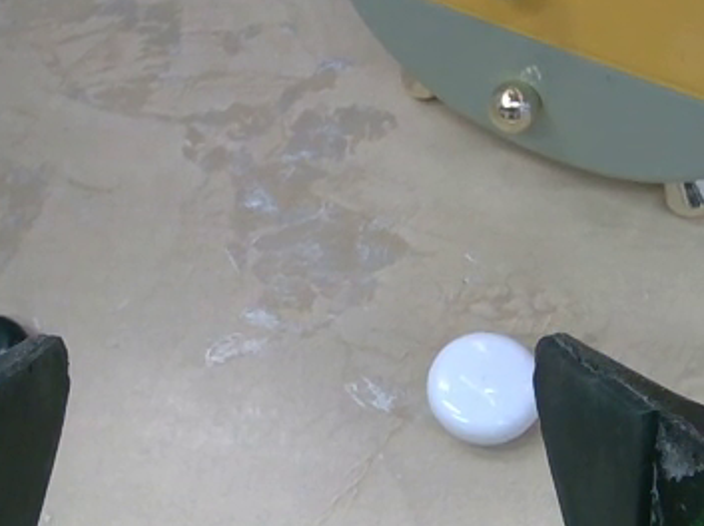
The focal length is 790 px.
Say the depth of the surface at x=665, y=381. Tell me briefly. Somewhere near 34.2 centimeters.
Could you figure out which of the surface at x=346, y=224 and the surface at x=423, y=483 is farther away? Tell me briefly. The surface at x=346, y=224 sits farther back.
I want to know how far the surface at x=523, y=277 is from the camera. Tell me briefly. Roughly 37.8 centimeters from the viewpoint.
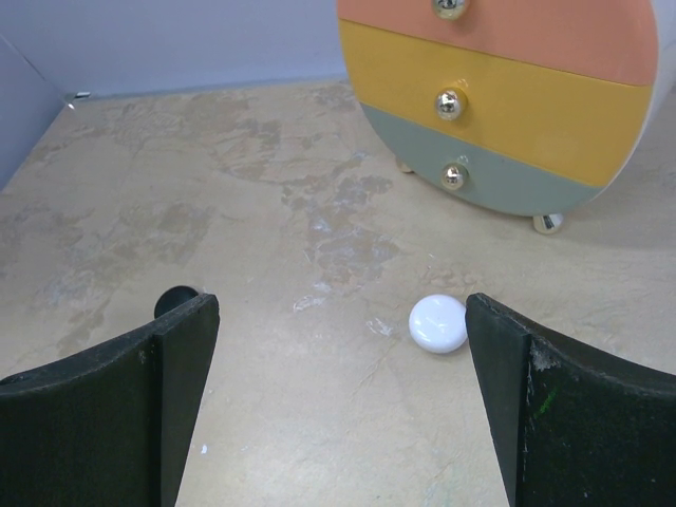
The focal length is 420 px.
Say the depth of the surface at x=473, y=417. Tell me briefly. Somewhere near 31.2 centimeters.
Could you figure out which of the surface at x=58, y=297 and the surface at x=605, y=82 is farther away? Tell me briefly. The surface at x=58, y=297 sits farther back.
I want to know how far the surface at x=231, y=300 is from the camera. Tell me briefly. Roughly 41.9 centimeters from the viewpoint.
